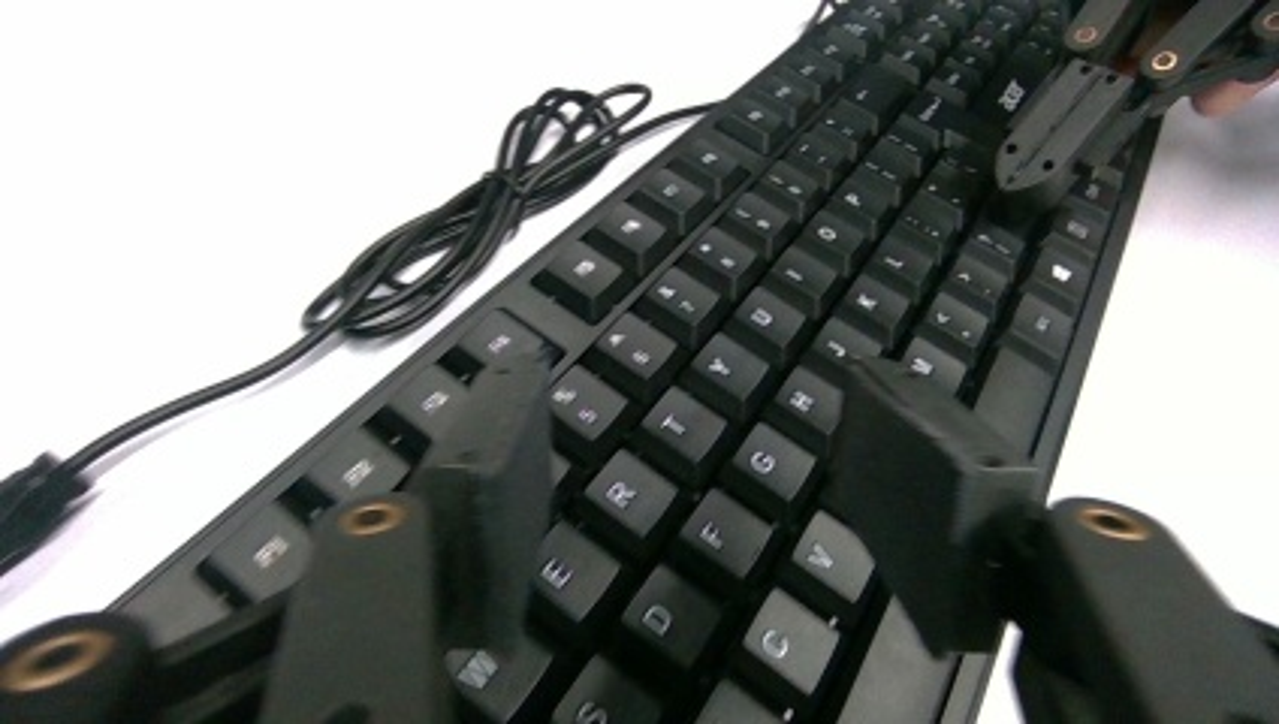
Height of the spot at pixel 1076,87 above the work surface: 5.0cm
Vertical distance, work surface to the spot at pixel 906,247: 1.9cm
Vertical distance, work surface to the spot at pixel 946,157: 1.9cm
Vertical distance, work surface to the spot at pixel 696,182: 1.9cm
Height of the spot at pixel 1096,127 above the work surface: 4.6cm
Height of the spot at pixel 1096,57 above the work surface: 5.3cm
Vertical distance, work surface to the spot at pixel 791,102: 2.2cm
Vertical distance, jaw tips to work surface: 4.1cm
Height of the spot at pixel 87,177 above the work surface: 0.0cm
